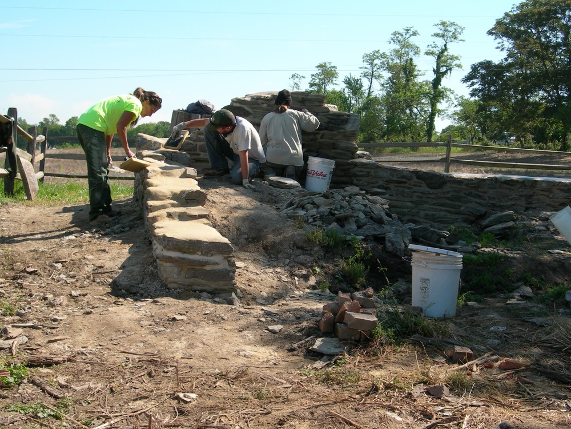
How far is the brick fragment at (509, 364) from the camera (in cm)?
397.0
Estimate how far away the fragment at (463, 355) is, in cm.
405.0
